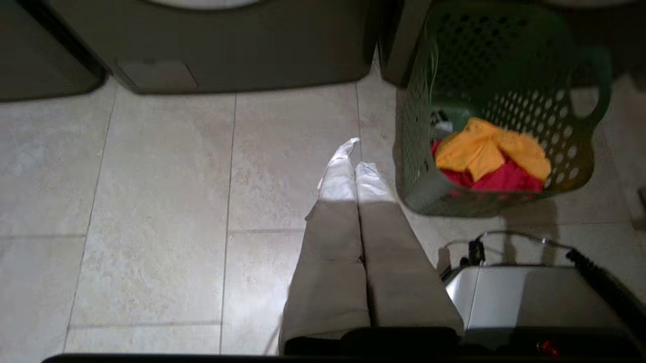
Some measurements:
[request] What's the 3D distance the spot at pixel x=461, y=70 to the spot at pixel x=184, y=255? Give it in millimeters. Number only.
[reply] 762
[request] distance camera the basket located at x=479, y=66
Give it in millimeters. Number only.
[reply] 744
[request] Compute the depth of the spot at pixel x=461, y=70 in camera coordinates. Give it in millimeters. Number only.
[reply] 756
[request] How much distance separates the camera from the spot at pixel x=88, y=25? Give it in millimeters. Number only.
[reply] 611
